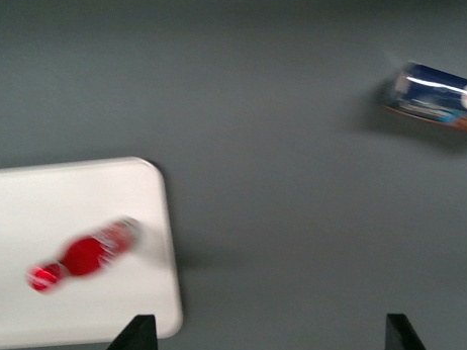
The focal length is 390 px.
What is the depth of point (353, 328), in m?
0.58
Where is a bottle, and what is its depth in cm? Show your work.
Position in the image: (92, 252)
Endpoints: (76, 240), (93, 273)
Size in pixels = sqrt((93 - 76)^2 + (273 - 240)^2) = 37 px
True size ≈ 4.2 cm
Depth = focal length * true size / size in pixels = 390 * 4.2 / 37 = 44.3 cm
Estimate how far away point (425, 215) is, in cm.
56.1
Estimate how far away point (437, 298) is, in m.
0.57
